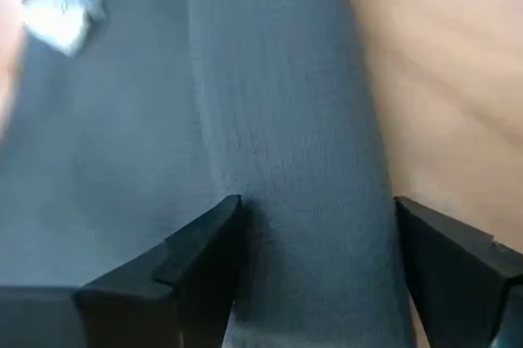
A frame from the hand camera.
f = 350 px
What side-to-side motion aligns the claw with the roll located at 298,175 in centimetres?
0.7 centimeters left
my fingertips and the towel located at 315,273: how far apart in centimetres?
1.7 centimeters
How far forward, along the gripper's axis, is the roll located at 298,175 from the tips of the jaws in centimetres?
1.0 centimeters
